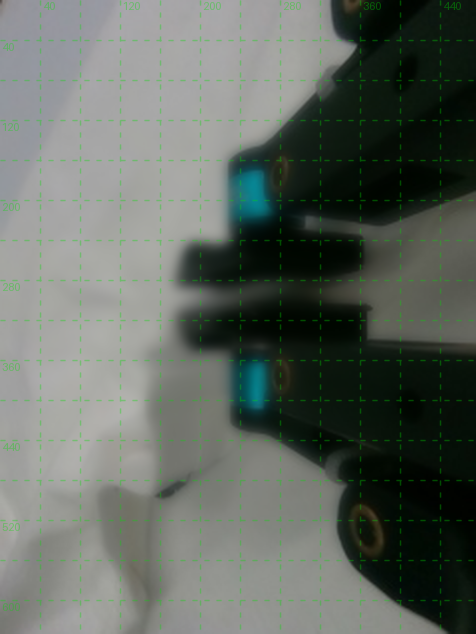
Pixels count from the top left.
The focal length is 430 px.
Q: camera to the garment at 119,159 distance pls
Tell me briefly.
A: Roughly 9.3 inches from the viewpoint.
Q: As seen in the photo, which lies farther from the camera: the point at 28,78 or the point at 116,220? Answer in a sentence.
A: The point at 28,78 is farther.
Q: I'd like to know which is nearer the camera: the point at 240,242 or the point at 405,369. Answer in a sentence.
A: It's the point at 405,369.
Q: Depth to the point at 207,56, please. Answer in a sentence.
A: It's about 7.9 inches away.
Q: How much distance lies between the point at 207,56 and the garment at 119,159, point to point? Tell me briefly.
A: Around 2.8 inches.
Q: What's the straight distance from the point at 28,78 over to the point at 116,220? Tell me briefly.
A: approx 6.9 inches
